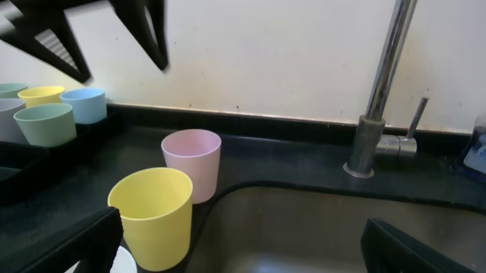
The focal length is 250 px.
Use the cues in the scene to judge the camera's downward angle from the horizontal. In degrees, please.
28 deg
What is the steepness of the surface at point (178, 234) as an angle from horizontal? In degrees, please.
85 deg
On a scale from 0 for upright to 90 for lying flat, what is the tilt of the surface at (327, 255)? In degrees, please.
82 deg
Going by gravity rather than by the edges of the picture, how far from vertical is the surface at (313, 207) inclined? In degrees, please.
73 deg
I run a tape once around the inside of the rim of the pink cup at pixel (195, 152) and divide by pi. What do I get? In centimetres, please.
6.3 centimeters
